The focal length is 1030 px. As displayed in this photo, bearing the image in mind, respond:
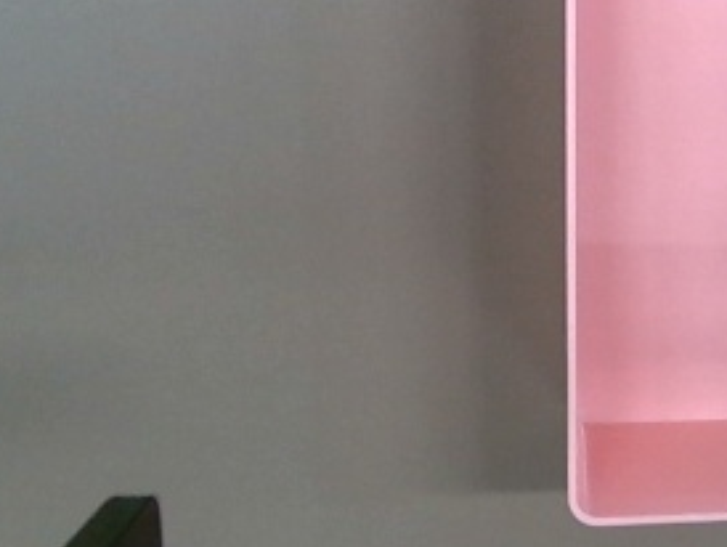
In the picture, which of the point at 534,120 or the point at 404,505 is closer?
the point at 534,120

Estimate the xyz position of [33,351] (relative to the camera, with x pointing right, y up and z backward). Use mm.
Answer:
(-183, -42, -630)

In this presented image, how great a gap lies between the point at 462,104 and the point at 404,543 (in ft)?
0.866

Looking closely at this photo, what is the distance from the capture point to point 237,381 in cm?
62.2

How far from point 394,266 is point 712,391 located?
20.2 cm

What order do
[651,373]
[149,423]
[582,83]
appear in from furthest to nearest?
[149,423] → [651,373] → [582,83]

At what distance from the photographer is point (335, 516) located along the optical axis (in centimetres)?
63.8

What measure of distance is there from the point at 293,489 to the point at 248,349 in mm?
89

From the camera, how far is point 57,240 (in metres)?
0.611

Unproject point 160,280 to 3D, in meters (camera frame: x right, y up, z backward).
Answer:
(-0.111, -0.002, -0.611)

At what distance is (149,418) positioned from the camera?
0.634 meters

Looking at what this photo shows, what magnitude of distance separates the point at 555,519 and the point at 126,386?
10.33 inches

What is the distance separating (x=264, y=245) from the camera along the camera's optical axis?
0.599 meters

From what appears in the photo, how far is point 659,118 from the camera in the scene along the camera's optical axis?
555mm

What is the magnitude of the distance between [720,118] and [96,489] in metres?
0.420

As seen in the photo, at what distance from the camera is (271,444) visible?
2.067ft

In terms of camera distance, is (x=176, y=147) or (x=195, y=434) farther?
(x=195, y=434)

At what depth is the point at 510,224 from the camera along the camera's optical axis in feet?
1.905

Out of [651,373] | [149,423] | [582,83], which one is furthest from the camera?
[149,423]

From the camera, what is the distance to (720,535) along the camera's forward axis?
616 millimetres

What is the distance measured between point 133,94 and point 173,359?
0.153m

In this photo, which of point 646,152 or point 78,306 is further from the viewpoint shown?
point 78,306

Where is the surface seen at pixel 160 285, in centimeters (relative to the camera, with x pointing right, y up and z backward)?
(-11.1, -0.5, -61.2)
